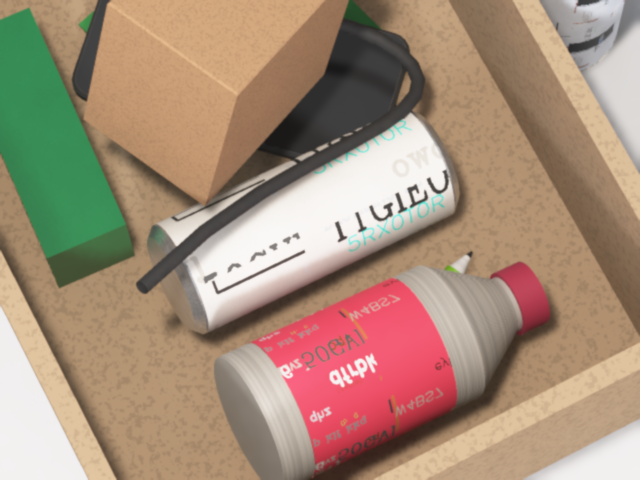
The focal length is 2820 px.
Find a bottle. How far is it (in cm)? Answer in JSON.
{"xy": [372, 366], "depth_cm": 119.4}
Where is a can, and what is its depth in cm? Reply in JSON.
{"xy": [307, 224], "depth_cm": 122.7}
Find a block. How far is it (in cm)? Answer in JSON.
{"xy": [54, 160], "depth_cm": 124.7}
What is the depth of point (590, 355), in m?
1.271
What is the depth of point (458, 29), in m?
1.316
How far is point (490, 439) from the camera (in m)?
1.142
